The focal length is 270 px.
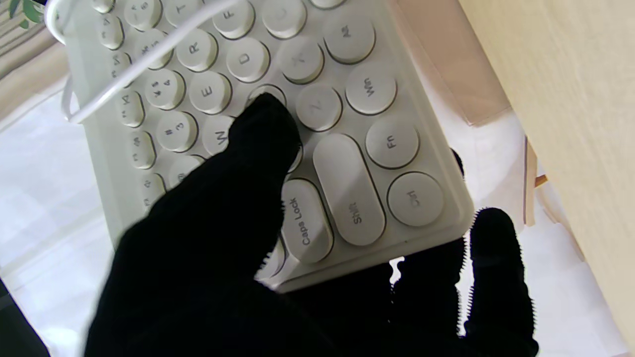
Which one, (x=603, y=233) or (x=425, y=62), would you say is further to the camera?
(x=425, y=62)

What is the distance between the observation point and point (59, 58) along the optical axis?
1.657 feet

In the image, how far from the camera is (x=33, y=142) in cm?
52.9

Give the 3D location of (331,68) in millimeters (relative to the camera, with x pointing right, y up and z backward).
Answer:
(3, 43, -105)

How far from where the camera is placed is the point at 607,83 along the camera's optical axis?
8.77 inches

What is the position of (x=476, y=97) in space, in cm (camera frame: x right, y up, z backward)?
(25.0, 13.5, -44.4)

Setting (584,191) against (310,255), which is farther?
(584,191)

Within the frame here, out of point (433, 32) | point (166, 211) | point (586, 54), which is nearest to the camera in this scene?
point (166, 211)

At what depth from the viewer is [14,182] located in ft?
1.768

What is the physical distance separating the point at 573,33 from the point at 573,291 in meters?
0.476

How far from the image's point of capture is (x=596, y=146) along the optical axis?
26.7 cm

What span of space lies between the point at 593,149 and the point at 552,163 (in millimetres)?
78

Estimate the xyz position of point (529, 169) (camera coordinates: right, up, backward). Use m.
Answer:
(0.353, 0.019, -0.463)

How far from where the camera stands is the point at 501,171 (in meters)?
0.475

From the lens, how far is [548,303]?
53.2 cm

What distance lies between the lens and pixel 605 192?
0.284 m

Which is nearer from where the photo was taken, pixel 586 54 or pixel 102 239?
pixel 586 54

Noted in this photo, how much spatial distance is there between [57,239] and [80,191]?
0.389 ft

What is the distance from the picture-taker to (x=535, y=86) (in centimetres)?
31.4

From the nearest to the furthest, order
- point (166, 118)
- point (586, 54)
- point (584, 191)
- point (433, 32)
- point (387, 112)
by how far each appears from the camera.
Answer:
point (387, 112)
point (166, 118)
point (586, 54)
point (584, 191)
point (433, 32)

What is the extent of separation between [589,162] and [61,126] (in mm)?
840

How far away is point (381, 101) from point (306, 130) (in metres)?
0.030

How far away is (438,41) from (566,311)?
556 millimetres
